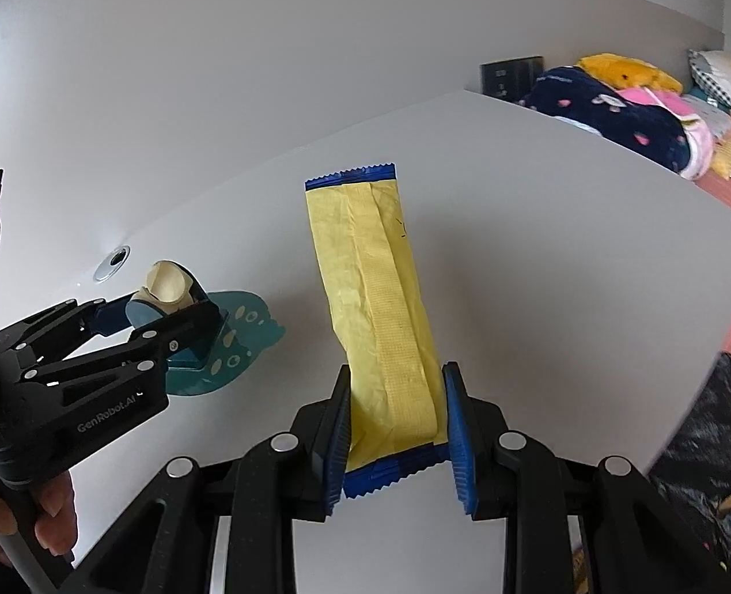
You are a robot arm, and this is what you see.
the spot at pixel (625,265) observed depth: 20.0 centimeters
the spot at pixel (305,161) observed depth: 40.8 centimeters
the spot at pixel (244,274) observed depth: 28.3 centimeters
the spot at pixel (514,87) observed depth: 52.7 centimeters
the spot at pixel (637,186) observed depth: 25.2 centimeters
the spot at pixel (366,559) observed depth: 13.0 centimeters
